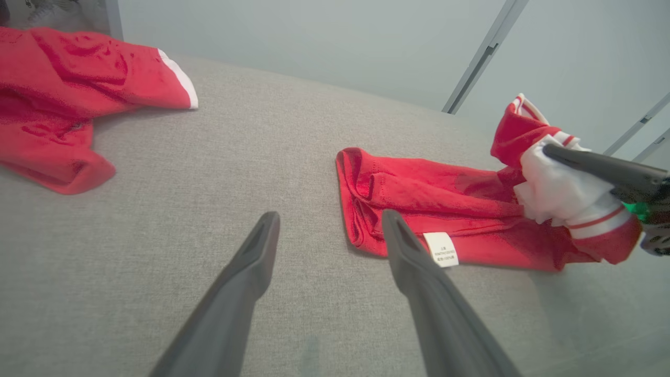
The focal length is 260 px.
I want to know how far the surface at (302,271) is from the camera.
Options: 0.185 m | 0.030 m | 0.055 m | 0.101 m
0.185 m

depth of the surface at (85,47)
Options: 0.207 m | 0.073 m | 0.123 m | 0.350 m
0.207 m

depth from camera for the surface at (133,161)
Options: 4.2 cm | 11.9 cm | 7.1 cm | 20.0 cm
20.0 cm

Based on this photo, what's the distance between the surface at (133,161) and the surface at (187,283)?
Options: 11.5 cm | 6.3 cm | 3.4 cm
11.5 cm

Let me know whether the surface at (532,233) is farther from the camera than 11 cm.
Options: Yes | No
Yes

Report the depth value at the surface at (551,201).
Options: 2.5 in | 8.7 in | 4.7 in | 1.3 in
8.7 in

